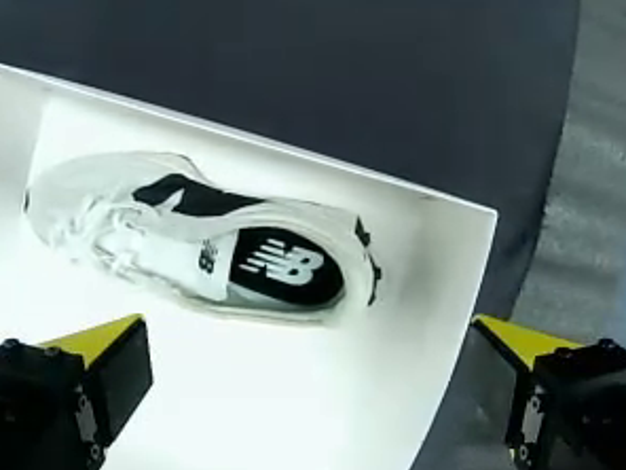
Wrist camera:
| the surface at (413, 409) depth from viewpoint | 28.0 centimeters |
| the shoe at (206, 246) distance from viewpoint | 29.0 centimeters |
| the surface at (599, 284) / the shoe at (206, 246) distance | 38.7 centimeters |
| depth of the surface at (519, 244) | 38.8 centimeters |
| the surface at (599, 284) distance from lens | 39.9 centimeters |
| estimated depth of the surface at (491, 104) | 37.0 centimeters |
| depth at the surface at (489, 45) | 36.3 centimeters |
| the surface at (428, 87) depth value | 36.7 centimeters |
